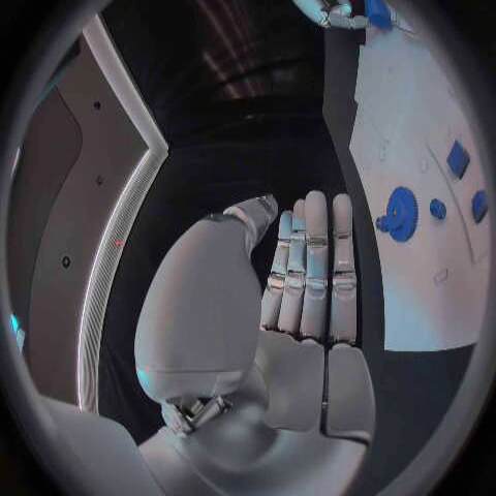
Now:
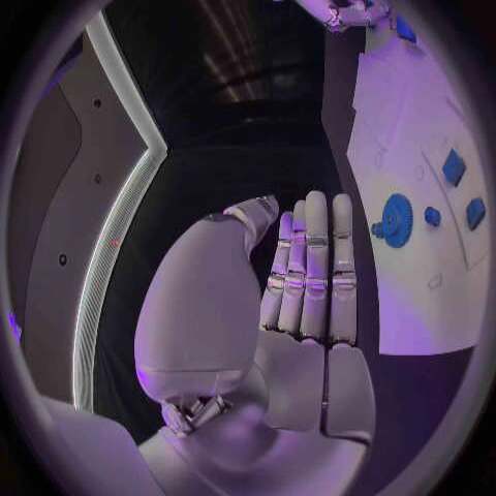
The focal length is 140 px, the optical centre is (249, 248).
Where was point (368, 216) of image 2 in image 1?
[372, 210]
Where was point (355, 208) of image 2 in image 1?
[359, 202]
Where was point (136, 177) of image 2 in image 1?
[138, 177]
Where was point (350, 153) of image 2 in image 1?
[353, 147]
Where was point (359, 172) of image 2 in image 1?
[361, 165]
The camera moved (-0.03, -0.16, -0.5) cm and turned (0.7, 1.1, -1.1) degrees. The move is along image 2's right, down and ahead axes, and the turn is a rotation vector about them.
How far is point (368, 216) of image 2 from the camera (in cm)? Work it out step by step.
In image 1: (372, 210)
Lens distortion: too large to triangulate
Estimated depth: about 23.1 cm
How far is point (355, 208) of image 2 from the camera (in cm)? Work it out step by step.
In image 1: (359, 202)
Lens distortion: too large to triangulate
Estimated depth: about 30.9 cm
